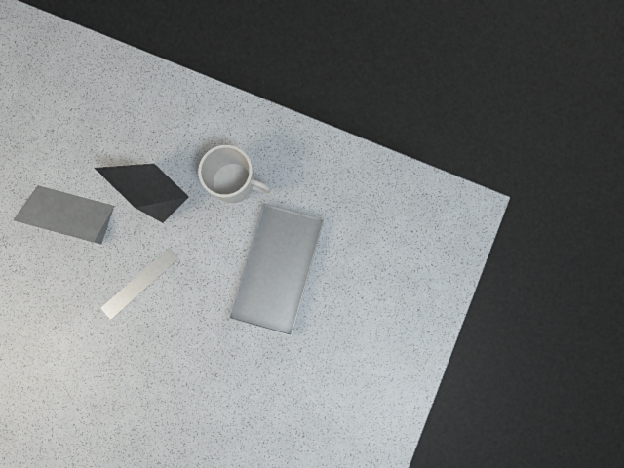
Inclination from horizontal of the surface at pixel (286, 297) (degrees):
0
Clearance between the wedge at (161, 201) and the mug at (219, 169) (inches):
2
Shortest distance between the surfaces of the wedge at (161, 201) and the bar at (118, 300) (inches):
2
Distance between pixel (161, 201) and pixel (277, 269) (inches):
10
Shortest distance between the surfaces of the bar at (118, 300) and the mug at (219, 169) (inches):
5
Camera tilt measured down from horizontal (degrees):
82
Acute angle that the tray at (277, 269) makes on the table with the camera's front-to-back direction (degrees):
20
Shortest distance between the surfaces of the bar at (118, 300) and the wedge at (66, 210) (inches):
4
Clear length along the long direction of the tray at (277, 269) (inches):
9
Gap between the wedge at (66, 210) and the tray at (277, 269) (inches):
11
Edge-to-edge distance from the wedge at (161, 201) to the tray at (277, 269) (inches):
6
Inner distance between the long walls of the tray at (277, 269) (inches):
5
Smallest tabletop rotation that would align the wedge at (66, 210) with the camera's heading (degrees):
71
